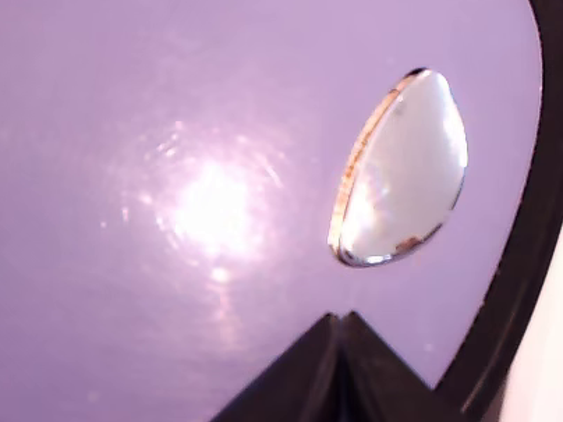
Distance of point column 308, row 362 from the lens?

10.8 centimeters

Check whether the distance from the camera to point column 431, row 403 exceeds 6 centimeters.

yes

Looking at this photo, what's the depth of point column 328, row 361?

11.0 centimeters

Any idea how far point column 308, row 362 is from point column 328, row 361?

0.4 centimeters

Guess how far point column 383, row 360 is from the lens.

10.7 centimeters

